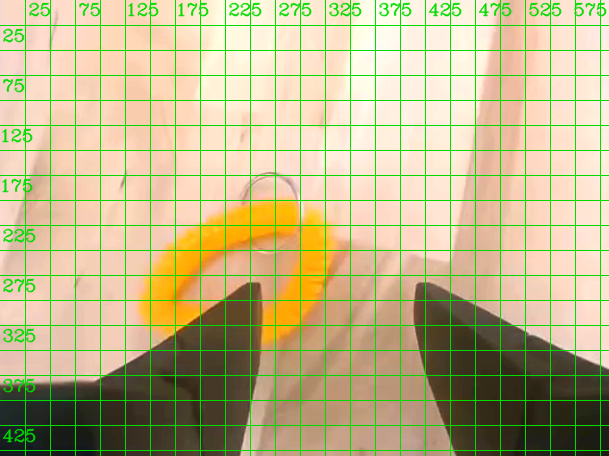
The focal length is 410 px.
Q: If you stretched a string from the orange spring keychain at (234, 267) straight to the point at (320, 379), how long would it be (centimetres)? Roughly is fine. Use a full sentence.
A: The orange spring keychain at (234, 267) and the point at (320, 379) are 4 cm apart.
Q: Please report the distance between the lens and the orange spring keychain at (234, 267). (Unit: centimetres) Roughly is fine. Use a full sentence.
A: Measured from the camera, the orange spring keychain at (234, 267) is 13 cm away.
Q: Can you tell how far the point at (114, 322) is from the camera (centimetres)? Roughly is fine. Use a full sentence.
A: The point at (114, 322) has a depth from the camera of 13 cm.
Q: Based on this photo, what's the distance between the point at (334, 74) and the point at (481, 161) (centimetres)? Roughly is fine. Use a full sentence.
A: The point at (334, 74) and the point at (481, 161) sit about 6 cm from each other.
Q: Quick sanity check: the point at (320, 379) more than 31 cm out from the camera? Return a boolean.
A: false
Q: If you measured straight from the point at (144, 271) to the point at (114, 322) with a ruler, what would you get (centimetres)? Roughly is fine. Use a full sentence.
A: The straight-line distance between the point at (144, 271) and the point at (114, 322) is 2 cm.
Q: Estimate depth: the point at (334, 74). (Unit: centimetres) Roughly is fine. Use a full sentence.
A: Seen from the camera, the point at (334, 74) lies at a depth of 14 cm.
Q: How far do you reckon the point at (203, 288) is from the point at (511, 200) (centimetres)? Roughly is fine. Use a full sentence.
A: The straight-line distance between the point at (203, 288) and the point at (511, 200) is 10 cm.
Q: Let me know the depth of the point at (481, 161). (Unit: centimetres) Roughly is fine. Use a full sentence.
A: The photo places the point at (481, 161) at a depth of 13 cm.
